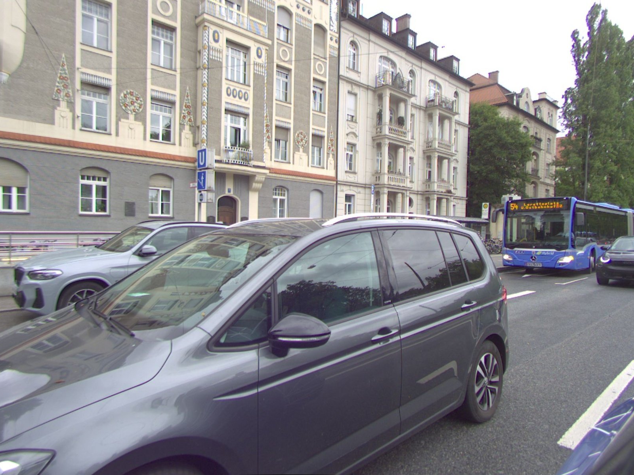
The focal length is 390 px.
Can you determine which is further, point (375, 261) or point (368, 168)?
point (368, 168)

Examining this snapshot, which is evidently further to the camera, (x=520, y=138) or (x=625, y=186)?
(x=625, y=186)

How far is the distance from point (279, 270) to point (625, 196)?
192ft

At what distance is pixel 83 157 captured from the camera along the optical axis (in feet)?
56.2

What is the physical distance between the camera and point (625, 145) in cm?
4761

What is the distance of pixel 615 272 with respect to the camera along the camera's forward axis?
488 inches

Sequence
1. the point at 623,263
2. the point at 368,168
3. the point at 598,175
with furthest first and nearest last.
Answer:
the point at 598,175, the point at 368,168, the point at 623,263

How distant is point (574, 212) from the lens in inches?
590

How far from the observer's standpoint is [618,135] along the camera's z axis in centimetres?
4770

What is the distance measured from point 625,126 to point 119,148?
5463 centimetres

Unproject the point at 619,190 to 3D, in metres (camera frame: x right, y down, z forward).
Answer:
(31.85, -4.77, 43.95)

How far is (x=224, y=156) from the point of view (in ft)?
69.9

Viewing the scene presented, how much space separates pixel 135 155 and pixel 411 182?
2457 centimetres

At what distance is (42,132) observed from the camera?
15973 millimetres

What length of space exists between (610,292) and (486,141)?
34.7 meters

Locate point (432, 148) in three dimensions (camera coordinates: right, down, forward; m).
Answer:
(10.63, -8.01, 37.32)

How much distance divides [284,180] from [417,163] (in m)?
16.0

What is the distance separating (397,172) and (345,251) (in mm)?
30614

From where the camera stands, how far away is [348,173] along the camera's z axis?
30.0 metres

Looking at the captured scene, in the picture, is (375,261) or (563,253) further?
(563,253)

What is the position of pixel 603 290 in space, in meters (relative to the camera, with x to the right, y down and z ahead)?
(7.63, 1.35, 11.09)

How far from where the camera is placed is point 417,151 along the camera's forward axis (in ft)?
120

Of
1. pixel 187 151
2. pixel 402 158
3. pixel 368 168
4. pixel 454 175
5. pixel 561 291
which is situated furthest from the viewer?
pixel 454 175
